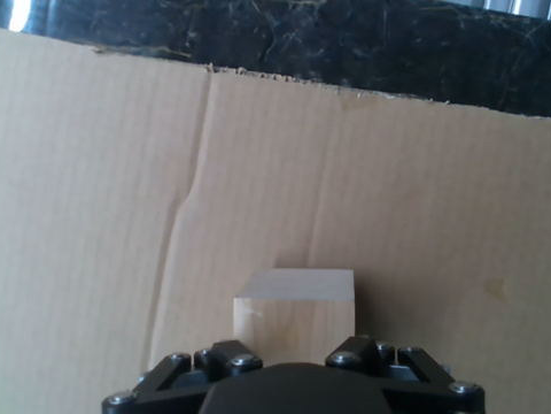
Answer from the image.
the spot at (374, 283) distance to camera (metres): 0.31
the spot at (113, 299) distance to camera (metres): 0.33
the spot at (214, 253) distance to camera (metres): 0.32
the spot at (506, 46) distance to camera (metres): 0.31
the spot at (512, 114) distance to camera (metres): 0.30
